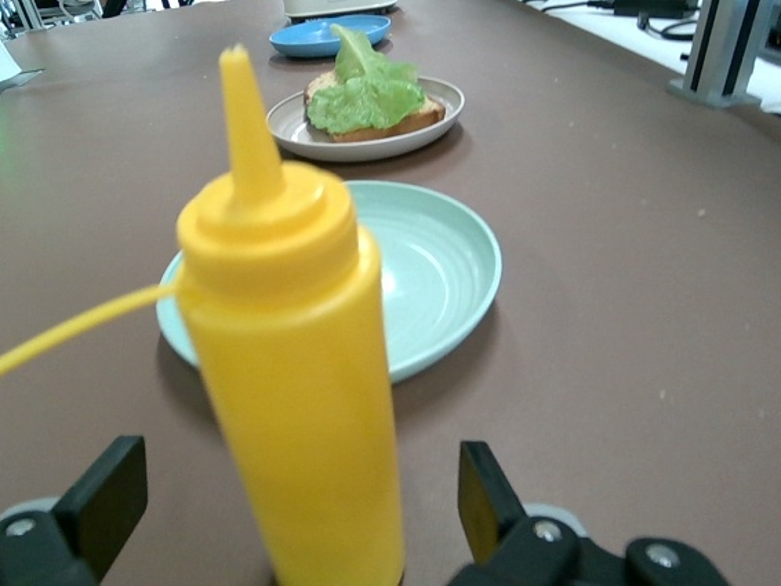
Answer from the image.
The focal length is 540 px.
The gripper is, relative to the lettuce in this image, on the left.
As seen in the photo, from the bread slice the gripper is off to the left.
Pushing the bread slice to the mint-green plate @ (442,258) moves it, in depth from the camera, closer
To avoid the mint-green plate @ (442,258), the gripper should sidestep left.
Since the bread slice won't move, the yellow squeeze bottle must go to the right in the image to meet it.
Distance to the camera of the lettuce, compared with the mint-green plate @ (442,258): farther.
